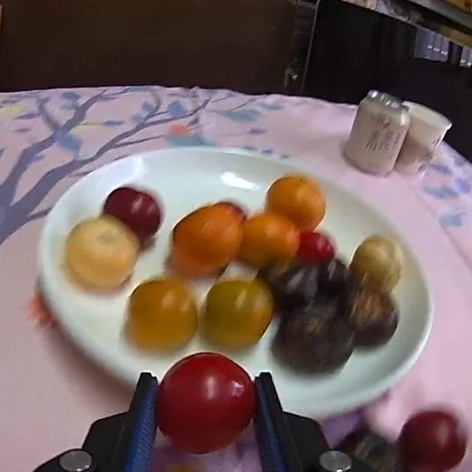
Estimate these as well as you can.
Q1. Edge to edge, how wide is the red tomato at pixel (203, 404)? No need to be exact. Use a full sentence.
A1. The physical width of the red tomato at pixel (203, 404) comes out to 29 millimeters.

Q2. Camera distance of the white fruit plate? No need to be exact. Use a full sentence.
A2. The depth at the white fruit plate is 331 millimeters.

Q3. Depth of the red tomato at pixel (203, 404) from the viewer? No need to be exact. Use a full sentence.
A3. From the look of it, the red tomato at pixel (203, 404) is 108 millimeters from the camera.

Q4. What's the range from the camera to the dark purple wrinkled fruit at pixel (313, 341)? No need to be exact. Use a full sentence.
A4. The depth at the dark purple wrinkled fruit at pixel (313, 341) is 205 millimeters.

